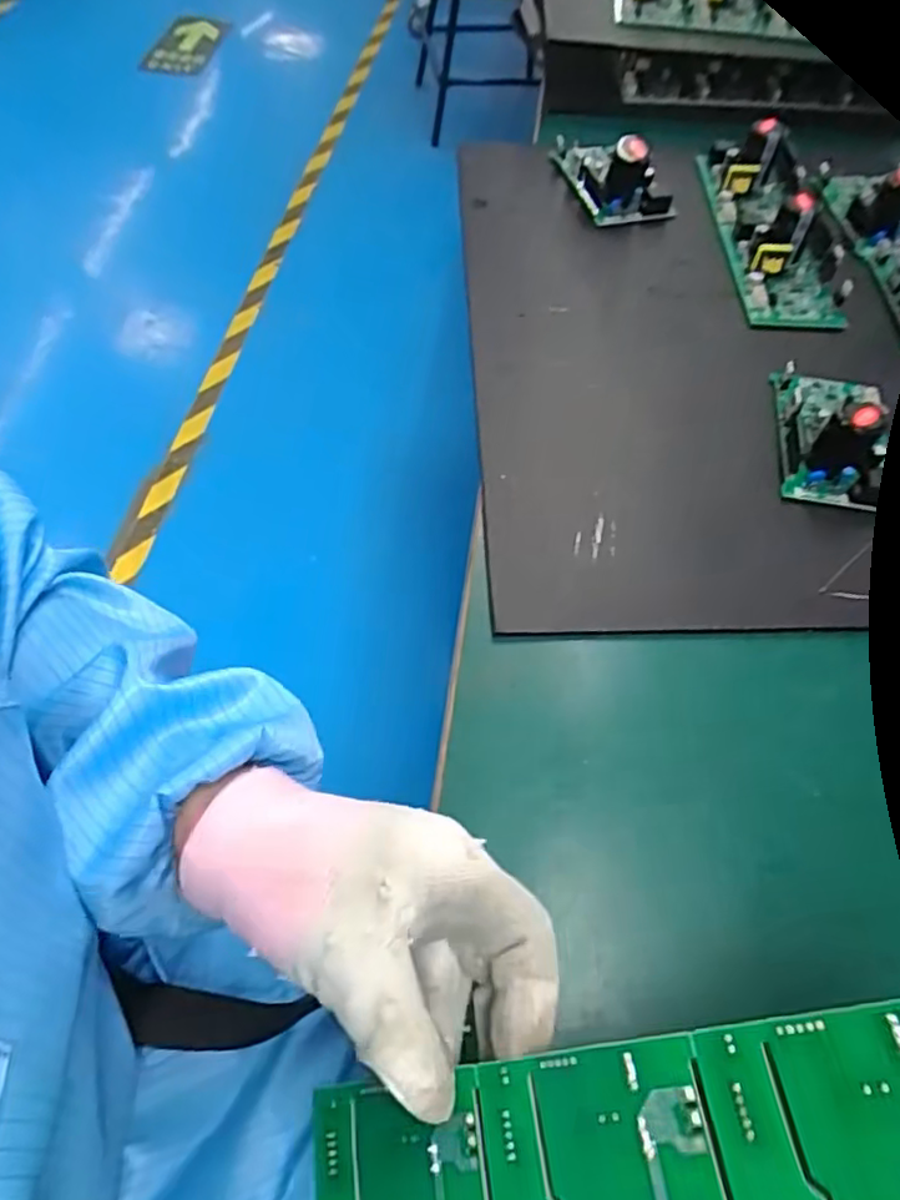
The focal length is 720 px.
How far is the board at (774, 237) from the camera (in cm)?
56.0
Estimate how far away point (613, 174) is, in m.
0.56
